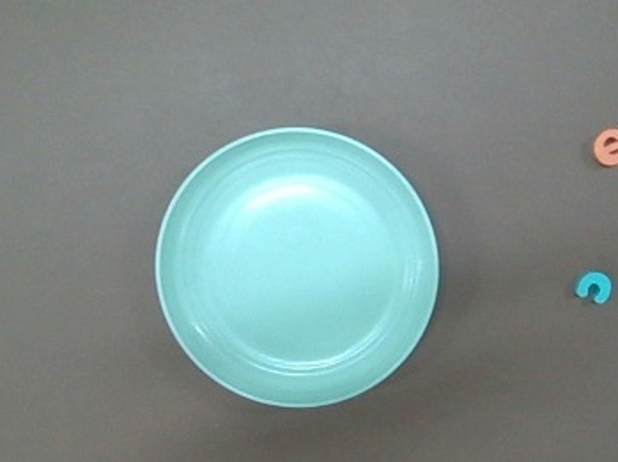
Before I do anything, I need to know how wide the empty green plate at x=296, y=264 is. (in cm) Answer in JSON.
=> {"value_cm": 19.8}
What distance is the empty green plate at x=296, y=264 from the camera at? (in cm) Answer in JSON.
=> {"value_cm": 49.8}
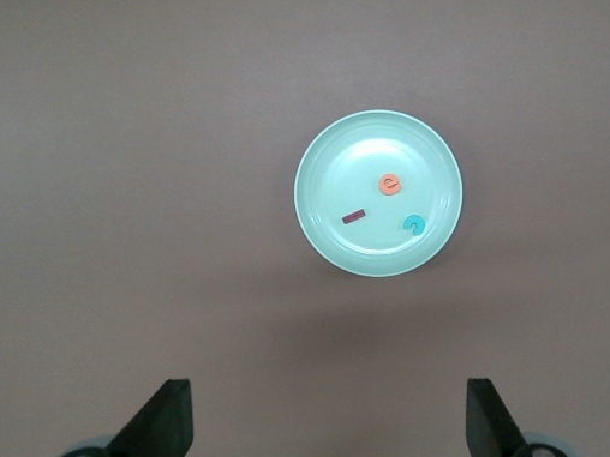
Before I do anything, I need to know how wide the green plate at x=346, y=160 is. (in cm) Answer in JSON.
=> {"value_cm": 19.8}
What distance is the green plate at x=346, y=160 from the camera at? (in cm) Answer in JSON.
=> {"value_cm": 56.2}
